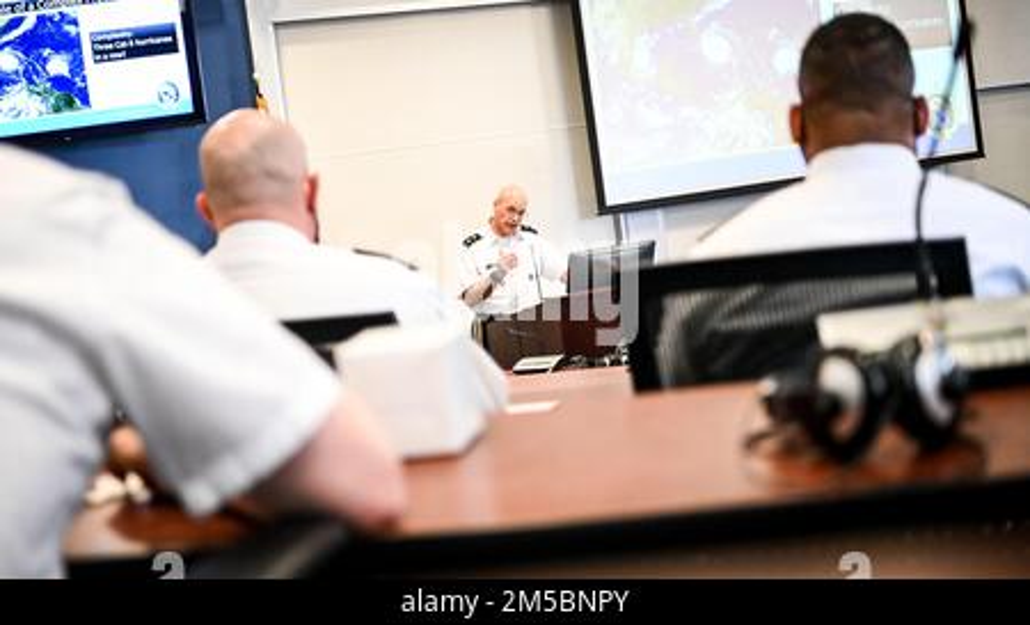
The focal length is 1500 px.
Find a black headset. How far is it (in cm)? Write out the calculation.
Location: (870, 397)
Edge pixels: (765, 406), (967, 388)
Size in the image = √((967 - 765)² + (406 - 388)²) = 203 px
True size ≈ 18.5 cm
Distance = focal length · true size / size in the image = 1500 · 18.5 / 203 = 136.7 cm
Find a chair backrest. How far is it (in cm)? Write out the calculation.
Location: (770, 307)
Edge pixels: (632, 344), (967, 257)
Size in the image = √((967 - 632)² + (344 - 257)²) = 346 px
True size ≈ 39.9 cm
Distance = focal length · true size / size in the image = 1500 · 39.9 / 346 = 173.0 cm
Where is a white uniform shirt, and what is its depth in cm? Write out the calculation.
Location: (323, 278)
Edge pixels: (211, 250), (468, 314)
Size in the image = √((468 - 211)² + (314 - 250)²) = 265 px
True size ≈ 41.7 cm
Distance = focal length · true size / size in the image = 1500 · 41.7 / 265 = 236.0 cm
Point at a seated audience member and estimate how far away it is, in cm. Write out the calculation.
Location: (289, 232)
Edge pixels: (200, 149), (465, 323)
Size in the image = √((465 - 200)² + (323 - 149)²) = 317 px
True size ≈ 51.3 cm
Distance = focal length · true size / size in the image = 1500 · 51.3 / 317 = 242.7 cm
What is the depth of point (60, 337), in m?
1.355
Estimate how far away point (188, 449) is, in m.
1.367
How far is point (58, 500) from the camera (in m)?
1.404
